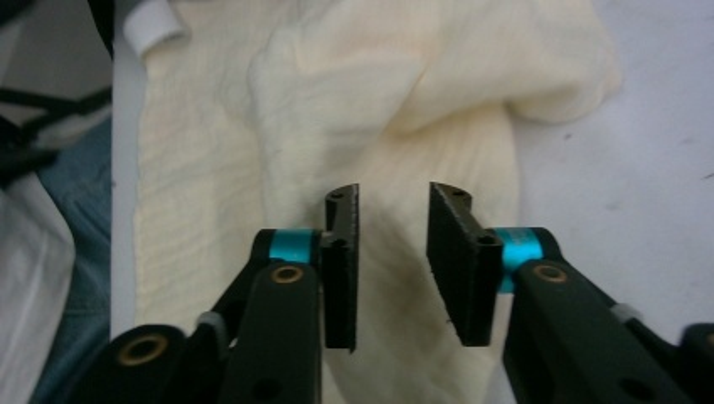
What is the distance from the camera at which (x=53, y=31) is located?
1.733 meters

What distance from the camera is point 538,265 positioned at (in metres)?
0.071

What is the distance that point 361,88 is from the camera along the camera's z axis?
155 millimetres

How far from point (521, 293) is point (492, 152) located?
0.088 m

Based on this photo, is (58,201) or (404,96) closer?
(404,96)

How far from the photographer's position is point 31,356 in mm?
228

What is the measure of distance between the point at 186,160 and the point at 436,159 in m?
0.125

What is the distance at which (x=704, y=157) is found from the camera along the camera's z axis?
0.405 feet

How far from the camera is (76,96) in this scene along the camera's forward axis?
4.559ft

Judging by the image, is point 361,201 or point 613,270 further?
point 361,201

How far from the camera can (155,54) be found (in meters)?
0.246

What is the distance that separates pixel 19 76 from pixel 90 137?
182.3cm

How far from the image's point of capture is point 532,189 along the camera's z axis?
13.3cm

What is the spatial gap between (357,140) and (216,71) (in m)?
0.123

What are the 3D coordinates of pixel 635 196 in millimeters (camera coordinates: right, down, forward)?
(94, -2, 123)

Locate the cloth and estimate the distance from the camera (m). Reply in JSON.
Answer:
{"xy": [253, 169], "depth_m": 0.172}

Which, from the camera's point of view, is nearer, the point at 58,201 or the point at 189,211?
the point at 189,211

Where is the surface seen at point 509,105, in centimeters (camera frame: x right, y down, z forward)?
(6.3, -4.0, 15.1)
